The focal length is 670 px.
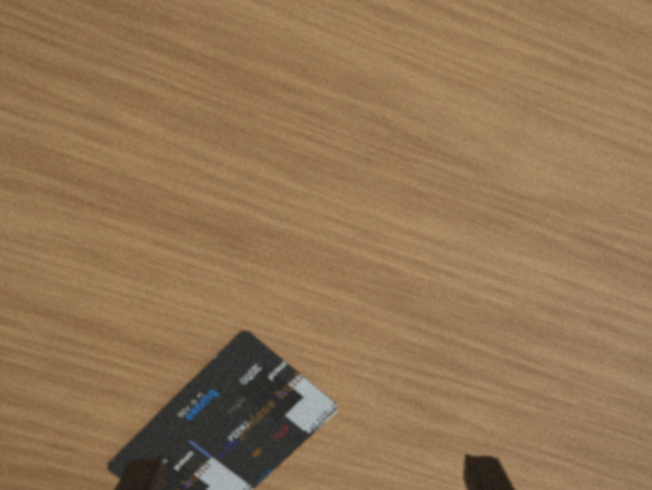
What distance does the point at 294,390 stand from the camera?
0.908 feet

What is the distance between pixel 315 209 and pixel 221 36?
71mm

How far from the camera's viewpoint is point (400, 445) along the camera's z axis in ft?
0.952

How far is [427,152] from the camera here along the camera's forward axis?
0.818ft

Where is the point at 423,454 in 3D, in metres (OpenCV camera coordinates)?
(0.042, 0.090, 0.293)

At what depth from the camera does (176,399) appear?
0.274 meters

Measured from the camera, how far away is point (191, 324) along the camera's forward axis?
26.5 centimetres

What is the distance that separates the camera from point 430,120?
0.245 meters

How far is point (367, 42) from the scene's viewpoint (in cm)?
23.5

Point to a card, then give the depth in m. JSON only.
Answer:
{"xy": [227, 430], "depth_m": 0.280}

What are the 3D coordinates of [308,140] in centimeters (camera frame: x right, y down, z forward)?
(-0.7, -3.9, 24.4)

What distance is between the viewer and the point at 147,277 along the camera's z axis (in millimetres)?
257

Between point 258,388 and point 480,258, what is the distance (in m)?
0.103

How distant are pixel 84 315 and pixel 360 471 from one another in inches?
5.23
